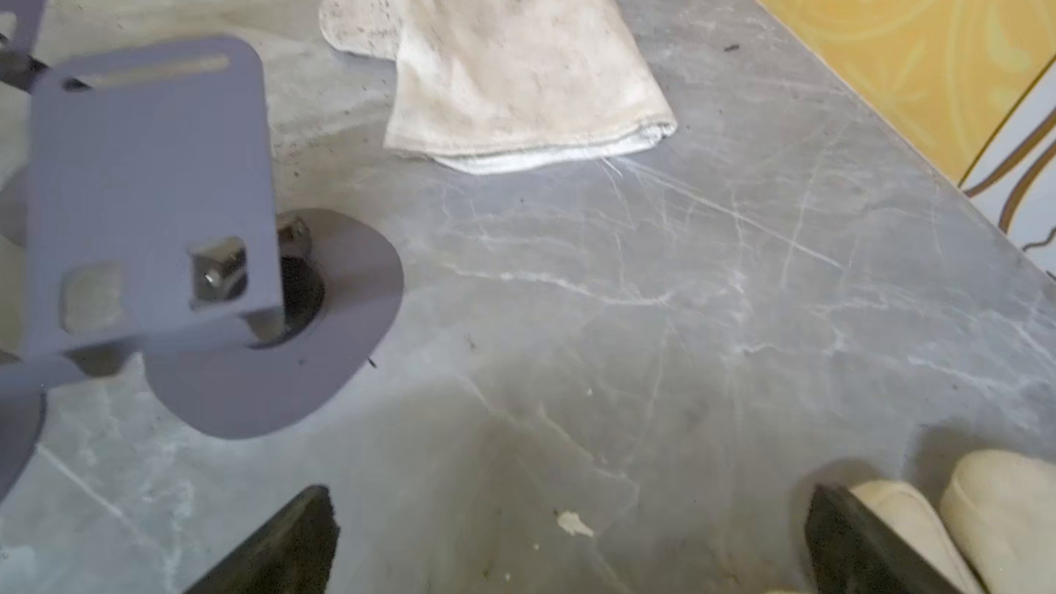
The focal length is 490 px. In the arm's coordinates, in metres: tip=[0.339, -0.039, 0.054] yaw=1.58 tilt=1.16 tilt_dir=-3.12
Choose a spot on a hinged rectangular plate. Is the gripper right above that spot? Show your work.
Hinged rectangular plate: pixel (146, 173)
Spot straight below the gripper: (570, 557)
Gap right in the image ≈ -0.110 m
Gap up in the image ≈ 0.070 m
Image right, in the arm's axes = (cos(yaw), sin(yaw)) = (cos(1.58), sin(1.58)) = (-0.009, 1.000)
Image up, in the arm's axes = (-sin(yaw), cos(yaw)) = (-1.000, -0.009)
Move = gap right × image right + gap up × image up = -0.110 × (-0.009, 1.000) + 0.070 × (-1.000, -0.009) = (-0.069, -0.111) m
Goal = tip + move = (0.339, -0.039) + (-0.069, -0.111) = (0.270, -0.150) m
Length of the move = √((-0.069)² + (-0.111)²) = 0.131 m
Lined up (within 0.02 m)? 0.131 ≥ 0.02, so no
